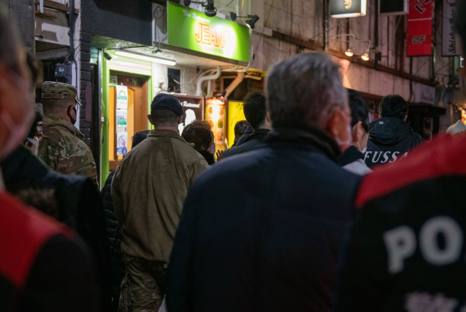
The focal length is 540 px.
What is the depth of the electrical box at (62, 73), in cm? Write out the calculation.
Edge pixels: (63, 63), (63, 82)
Physical size ≈ 28.0 cm
Size in the image = 82 − 63 = 19 px
Depth = focal length × physical size ÷ size in the image = 540 × 28.0 ÷ 19 = 795.8 cm
